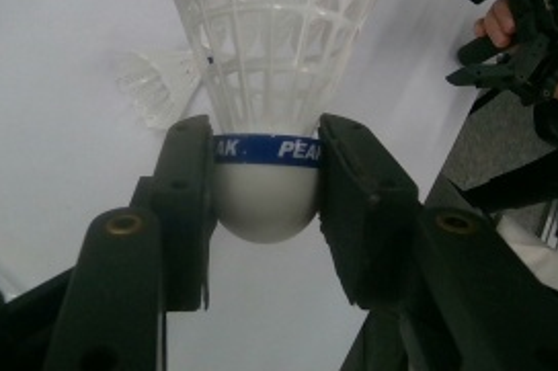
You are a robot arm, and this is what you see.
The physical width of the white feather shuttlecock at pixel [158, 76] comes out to 5.8 centimetres.
